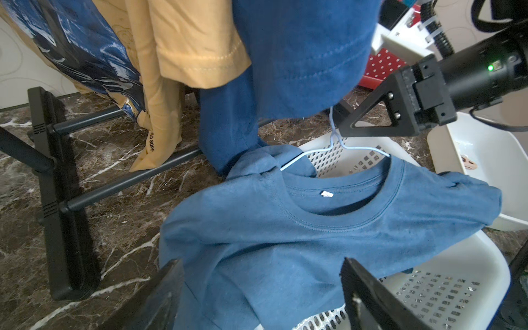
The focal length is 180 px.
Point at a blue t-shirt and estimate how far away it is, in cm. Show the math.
Location: (263, 239)
Endpoints: (160, 237), (466, 237)
Span in pixels = 466 − 160 = 306 px
Physical span ≈ 37.0 cm
Depth = focal length × physical span / span in pixels = 180 × 37.0 / 306 = 21.8 cm
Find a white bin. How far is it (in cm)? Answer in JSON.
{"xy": [477, 134], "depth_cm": 45.6}
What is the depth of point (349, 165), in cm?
36.8
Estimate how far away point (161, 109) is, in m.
0.19
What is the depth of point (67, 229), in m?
0.26
